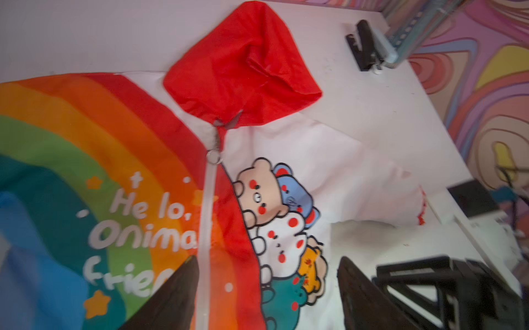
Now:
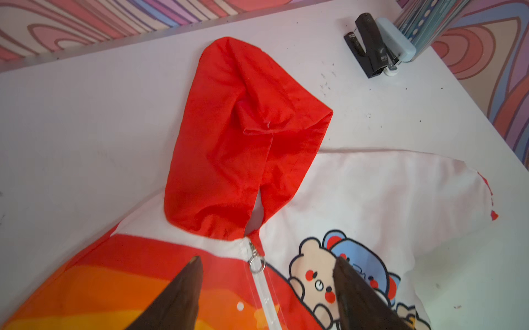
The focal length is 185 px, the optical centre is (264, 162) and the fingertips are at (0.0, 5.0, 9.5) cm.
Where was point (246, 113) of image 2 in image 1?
[255, 54]
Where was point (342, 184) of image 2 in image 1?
[306, 140]
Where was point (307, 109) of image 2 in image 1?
[303, 81]
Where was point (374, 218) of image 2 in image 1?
[321, 175]
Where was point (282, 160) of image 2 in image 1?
[268, 98]
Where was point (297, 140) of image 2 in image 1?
[286, 96]
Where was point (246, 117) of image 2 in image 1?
[253, 54]
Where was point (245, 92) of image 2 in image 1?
[260, 42]
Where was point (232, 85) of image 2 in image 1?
[253, 33]
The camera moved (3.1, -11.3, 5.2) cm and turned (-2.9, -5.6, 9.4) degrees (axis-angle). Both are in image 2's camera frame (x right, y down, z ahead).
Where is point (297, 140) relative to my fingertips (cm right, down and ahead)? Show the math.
Match in image 1: (286, 96)
Lens distortion: small
Without the rotation = (286, 96) rotated by (2.9, 5.6, -9.4) degrees = (293, 80)
Disparity in y = 80 - 140 = -60 px
Pixels from centre = 80 - 162 = -82 px
Depth = (focal length · move down - pixels from centre · move ahead) / disparity = (185 · (-11.3) - (-82) · 5.2) / (-60) = (-2090.5 - (-426.4)) / (-60) = -1664.1 / (-60) = 27.7 cm
Right of the camera ≈ 4.9 cm
Down from the camera ≈ -3.1 cm
From the fingertips = (right, down, depth) - fingertips = (4.9, -3.1, 27.7) - (0.0, 5.0, 9.5) = (4.9, -8.1, 18.2) cm
Between the fingers? no
